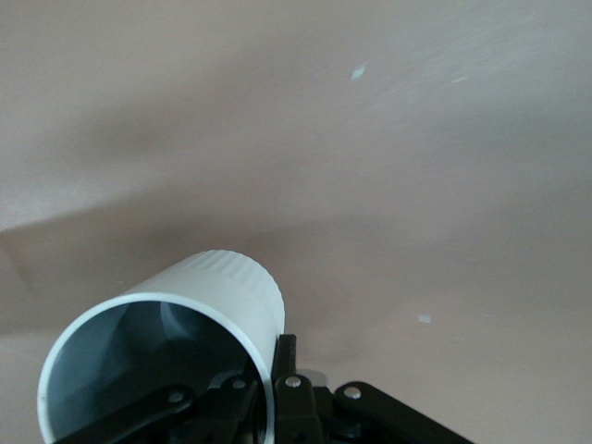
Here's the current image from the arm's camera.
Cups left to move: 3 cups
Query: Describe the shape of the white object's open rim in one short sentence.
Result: The rim is round.
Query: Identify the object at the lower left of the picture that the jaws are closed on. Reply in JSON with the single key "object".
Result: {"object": "cup"}
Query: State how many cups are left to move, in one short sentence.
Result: There are 3 cups left to move.
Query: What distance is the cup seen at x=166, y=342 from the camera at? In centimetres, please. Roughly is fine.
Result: approximately 20 cm
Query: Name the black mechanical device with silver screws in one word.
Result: Gripper
